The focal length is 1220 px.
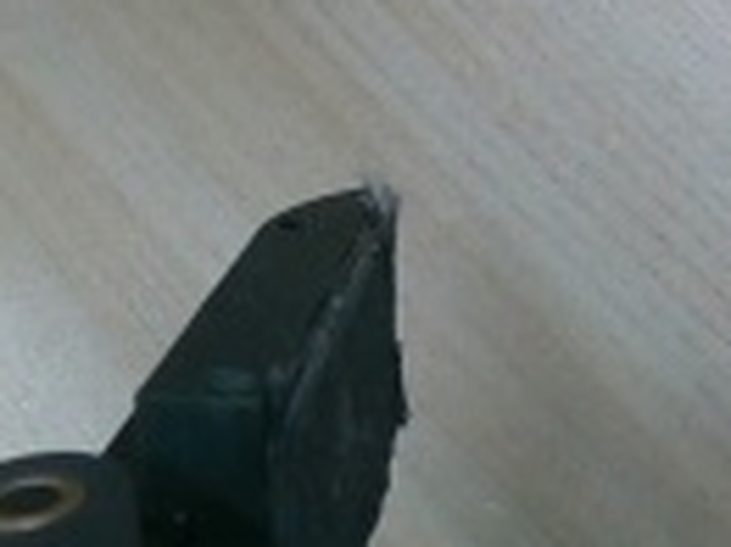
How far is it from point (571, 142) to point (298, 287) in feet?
0.20

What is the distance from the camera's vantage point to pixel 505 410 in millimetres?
130

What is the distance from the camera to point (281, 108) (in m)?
0.14

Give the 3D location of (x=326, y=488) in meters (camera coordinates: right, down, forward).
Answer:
(-0.002, 0.014, 0.082)

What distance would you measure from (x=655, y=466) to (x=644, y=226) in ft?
0.09

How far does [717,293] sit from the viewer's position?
13.0cm

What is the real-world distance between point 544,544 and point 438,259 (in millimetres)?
32

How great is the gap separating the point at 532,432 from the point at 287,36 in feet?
0.17

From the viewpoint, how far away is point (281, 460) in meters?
0.07

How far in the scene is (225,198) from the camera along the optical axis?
0.14m

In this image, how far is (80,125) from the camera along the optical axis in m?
0.14

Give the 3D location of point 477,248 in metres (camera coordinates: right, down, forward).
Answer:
(0.013, -0.003, 0.134)

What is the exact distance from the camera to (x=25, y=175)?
5.58 inches

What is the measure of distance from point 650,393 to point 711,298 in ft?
0.04

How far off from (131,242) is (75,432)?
0.02m

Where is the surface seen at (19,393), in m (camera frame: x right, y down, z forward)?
(-0.035, 0.012, 0.136)

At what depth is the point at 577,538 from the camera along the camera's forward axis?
0.414ft

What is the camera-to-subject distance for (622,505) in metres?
0.13
